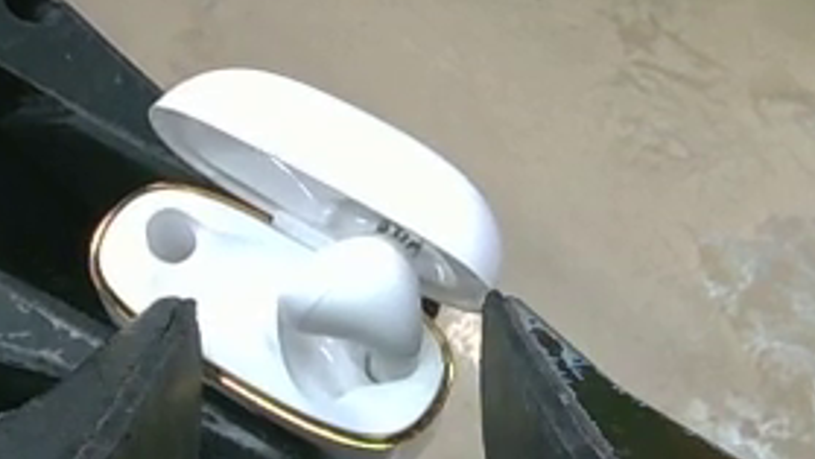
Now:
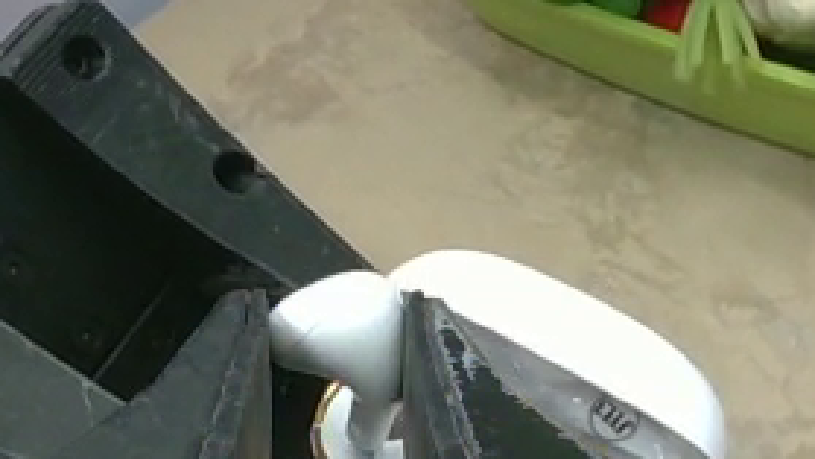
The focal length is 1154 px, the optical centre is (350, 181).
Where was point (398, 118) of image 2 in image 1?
out of view
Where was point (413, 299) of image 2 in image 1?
moved
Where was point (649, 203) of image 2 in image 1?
out of view
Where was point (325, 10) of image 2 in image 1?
out of view
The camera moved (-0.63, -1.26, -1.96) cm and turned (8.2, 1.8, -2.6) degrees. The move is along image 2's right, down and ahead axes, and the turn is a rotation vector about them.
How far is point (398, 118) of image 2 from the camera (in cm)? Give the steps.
Match in image 1: out of view, so can't triangulate
Estimated depth ≈ 69.2 cm
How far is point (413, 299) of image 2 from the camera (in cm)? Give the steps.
Match in image 1: it moved, so can't triangulate
Estimated depth ≈ 14.0 cm
